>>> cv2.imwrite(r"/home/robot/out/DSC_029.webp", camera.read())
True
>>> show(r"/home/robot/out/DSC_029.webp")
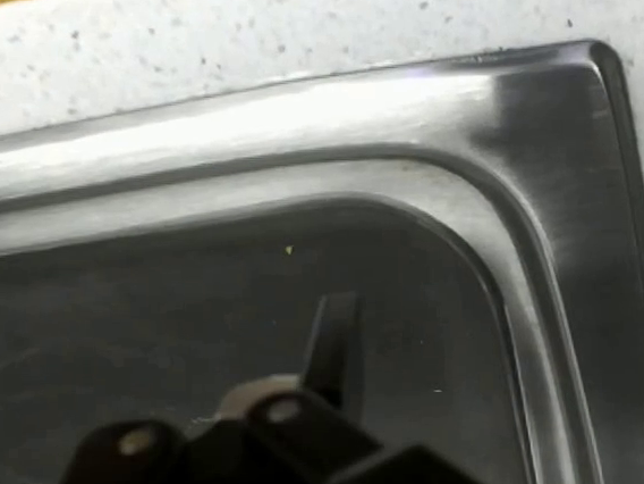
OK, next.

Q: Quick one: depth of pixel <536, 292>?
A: ~24.8 centimetres
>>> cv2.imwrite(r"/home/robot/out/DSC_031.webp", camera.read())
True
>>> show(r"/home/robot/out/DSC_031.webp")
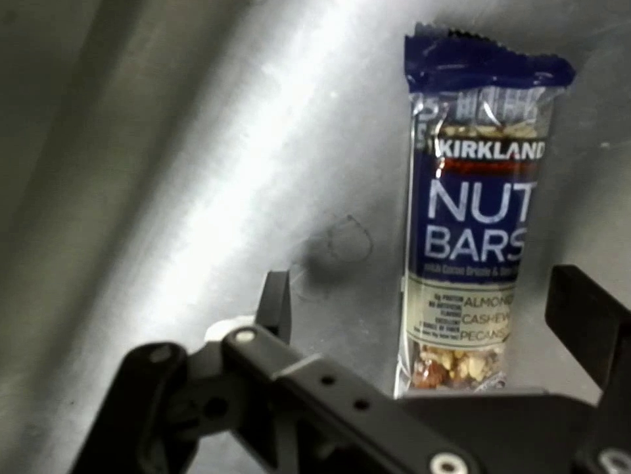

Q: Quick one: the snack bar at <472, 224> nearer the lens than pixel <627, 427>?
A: no
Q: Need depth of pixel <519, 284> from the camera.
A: ~16.6 centimetres
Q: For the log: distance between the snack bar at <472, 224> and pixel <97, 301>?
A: ~13.9 centimetres
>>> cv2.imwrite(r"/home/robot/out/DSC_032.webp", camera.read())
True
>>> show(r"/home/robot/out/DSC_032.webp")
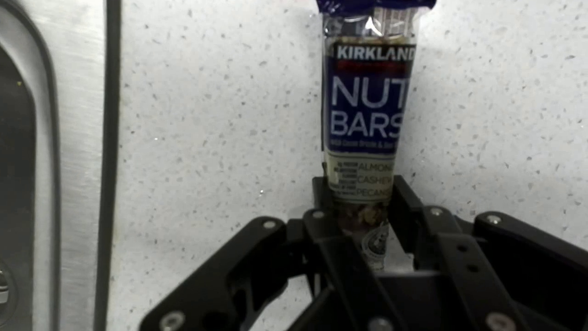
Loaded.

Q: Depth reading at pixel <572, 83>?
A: ~16.9 centimetres
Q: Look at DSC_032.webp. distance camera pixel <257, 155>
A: ~18.4 centimetres
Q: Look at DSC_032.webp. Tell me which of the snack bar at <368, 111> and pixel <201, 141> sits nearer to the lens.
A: the snack bar at <368, 111>
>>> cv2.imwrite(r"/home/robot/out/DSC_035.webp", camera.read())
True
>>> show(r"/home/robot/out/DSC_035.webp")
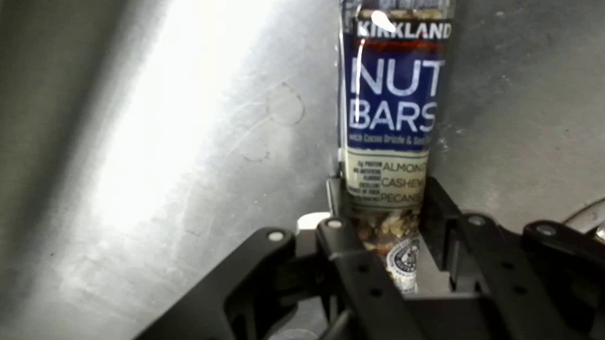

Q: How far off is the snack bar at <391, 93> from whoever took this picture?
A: ~13.8 centimetres
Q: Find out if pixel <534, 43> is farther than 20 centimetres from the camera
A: no
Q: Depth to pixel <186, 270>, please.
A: ~20.2 centimetres
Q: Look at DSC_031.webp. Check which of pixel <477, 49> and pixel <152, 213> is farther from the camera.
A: pixel <152, 213>
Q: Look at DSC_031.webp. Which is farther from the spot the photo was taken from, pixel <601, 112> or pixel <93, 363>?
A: pixel <93, 363>
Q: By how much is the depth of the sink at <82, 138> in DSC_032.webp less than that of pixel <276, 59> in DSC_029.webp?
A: 4.7 centimetres
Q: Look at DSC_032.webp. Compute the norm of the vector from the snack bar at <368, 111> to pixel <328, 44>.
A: ~3.1 centimetres
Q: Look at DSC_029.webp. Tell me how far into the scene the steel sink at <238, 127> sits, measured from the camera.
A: ~24.0 centimetres
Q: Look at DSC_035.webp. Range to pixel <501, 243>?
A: ~11.2 centimetres
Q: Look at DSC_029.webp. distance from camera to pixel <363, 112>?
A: ~23.1 centimetres
